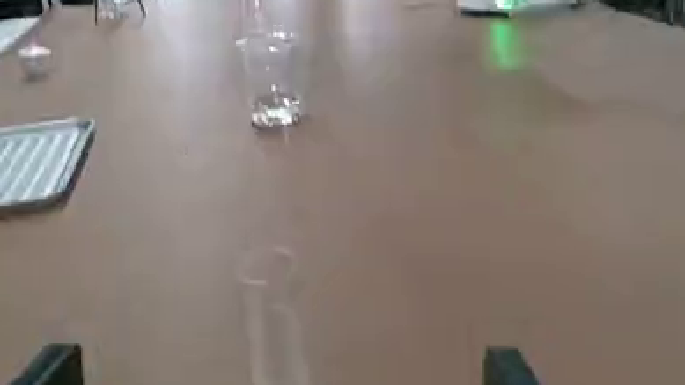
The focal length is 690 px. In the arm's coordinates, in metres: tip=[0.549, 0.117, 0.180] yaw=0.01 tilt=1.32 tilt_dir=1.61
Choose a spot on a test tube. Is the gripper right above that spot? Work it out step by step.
Test tube: pixel (273, 319)
Spot straight below the gripper: below the picture
Offset right in the picture ≈ -0.008 m
Offset up in the picture ≈ 0.030 m
Picture right, in the arm's axes = (cos(yaw), sin(yaw)) = (cos(0.01), sin(0.01)) = (1.000, 0.010)
Picture up, in the arm's axes = (-sin(yaw), cos(yaw)) = (-0.010, 1.000)
Move = offset right × picture right + offset up × picture up = -0.008 × (1.000, 0.010) + 0.030 × (-0.010, 1.000) = (-0.008, 0.030) m
Target = tip + move = (0.549, 0.117) + (-0.008, 0.030) = (0.541, 0.147) m
Length of the move = √((-0.008)² + 0.030²) = 0.031 m
Lined up (within 0.02 m)? 0.031 ≥ 0.02, so no
